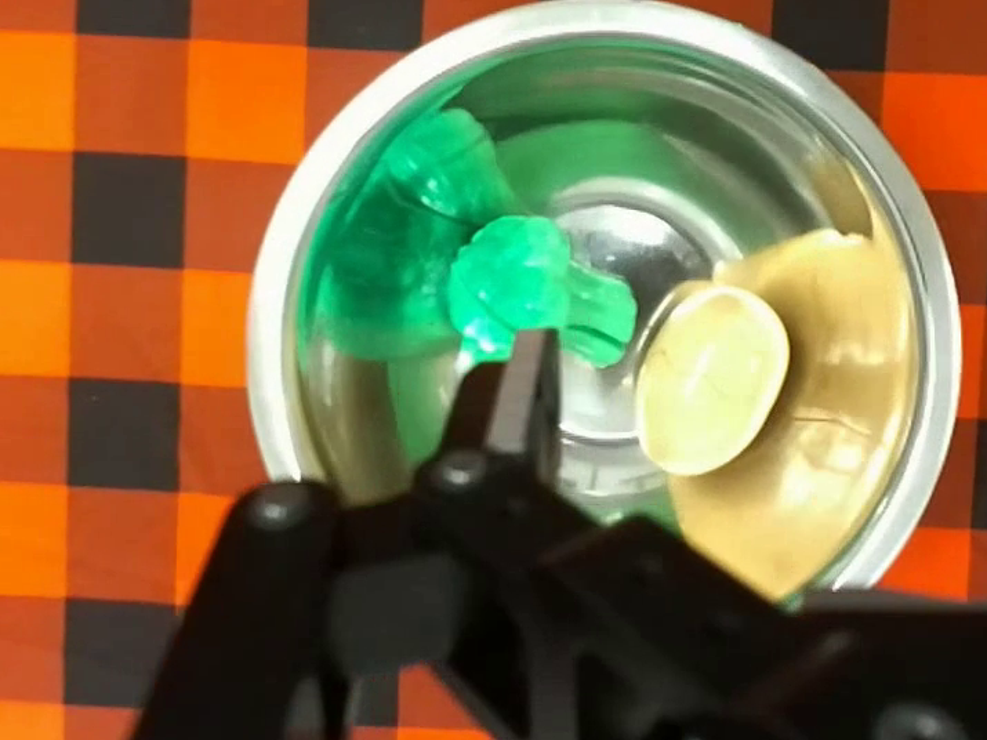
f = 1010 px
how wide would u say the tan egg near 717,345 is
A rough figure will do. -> 0.04 m
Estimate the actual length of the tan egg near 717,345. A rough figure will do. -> 0.06 m
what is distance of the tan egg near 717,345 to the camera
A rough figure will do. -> 0.32 m
